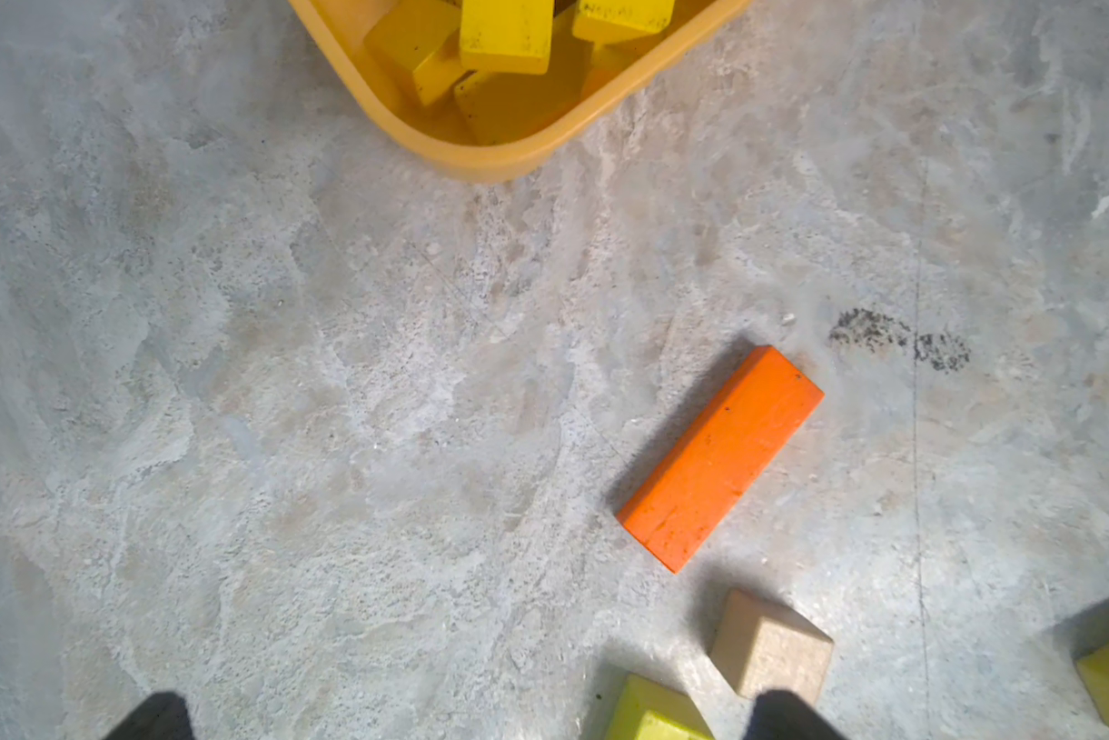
real length of the orange bar near [766, 399] ... 8.7 centimeters
the orange bar near [766, 399] aperture needed ... 3.1 centimeters
